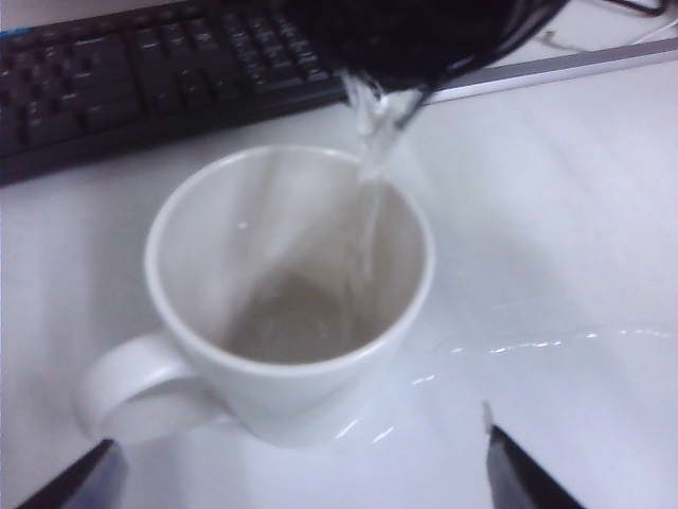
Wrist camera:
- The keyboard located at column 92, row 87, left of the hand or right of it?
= left
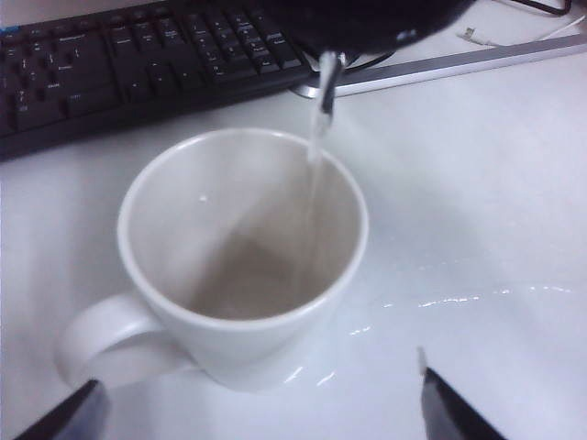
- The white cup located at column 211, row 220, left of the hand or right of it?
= left
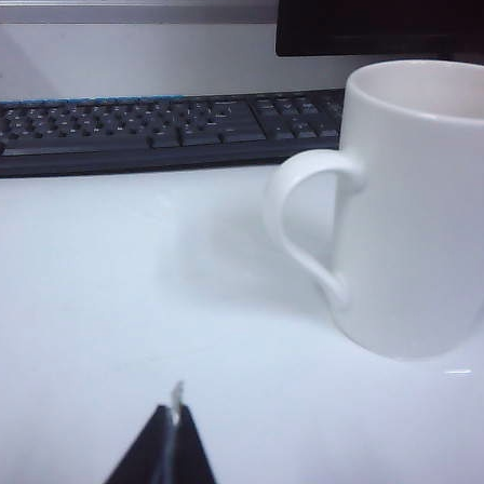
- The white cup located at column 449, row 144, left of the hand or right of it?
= right
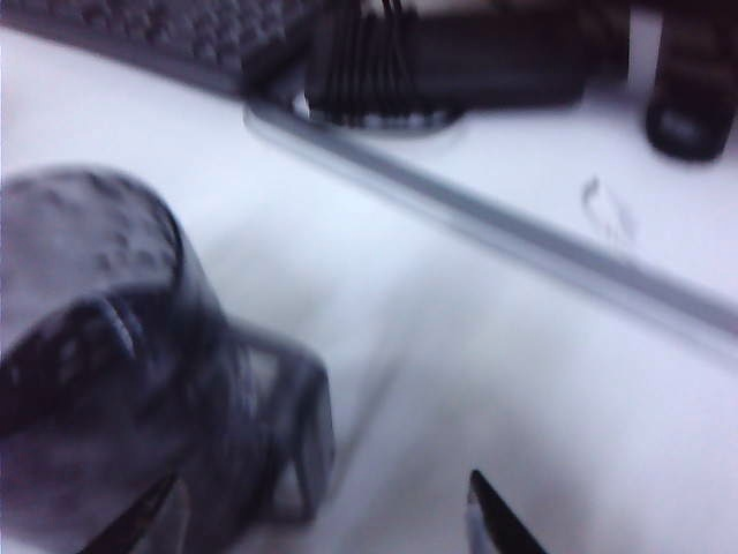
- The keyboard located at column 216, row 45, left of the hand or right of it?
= left
